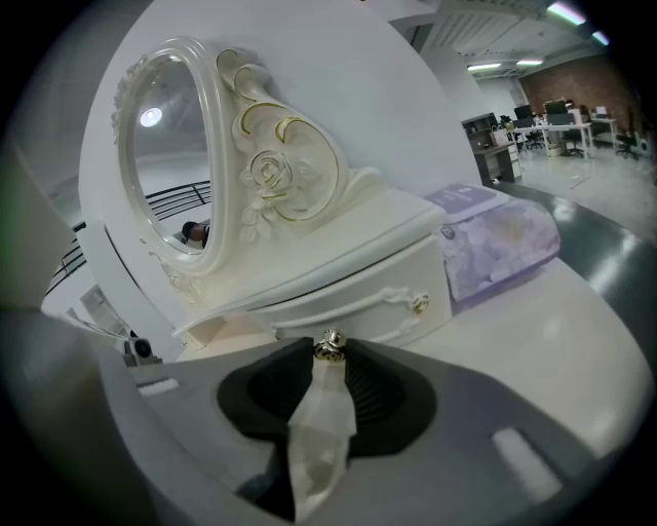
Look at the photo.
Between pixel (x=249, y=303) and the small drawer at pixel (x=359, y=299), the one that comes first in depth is the small drawer at pixel (x=359, y=299).
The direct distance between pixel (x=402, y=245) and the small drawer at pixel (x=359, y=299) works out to 1.8 in.
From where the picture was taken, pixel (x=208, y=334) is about 14.3 in away.
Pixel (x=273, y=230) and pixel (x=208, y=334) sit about 15.4 in from each other.
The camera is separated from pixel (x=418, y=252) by 3.7 in.
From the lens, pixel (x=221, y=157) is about 6.9 in away.
